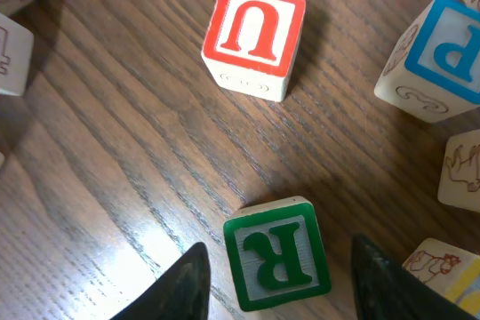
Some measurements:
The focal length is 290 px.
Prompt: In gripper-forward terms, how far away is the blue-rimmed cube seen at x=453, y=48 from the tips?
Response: 31 mm

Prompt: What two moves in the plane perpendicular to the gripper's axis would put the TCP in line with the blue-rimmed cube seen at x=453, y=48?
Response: right: 61 mm and up: 65 mm

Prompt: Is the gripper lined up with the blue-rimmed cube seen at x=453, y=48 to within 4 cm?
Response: no

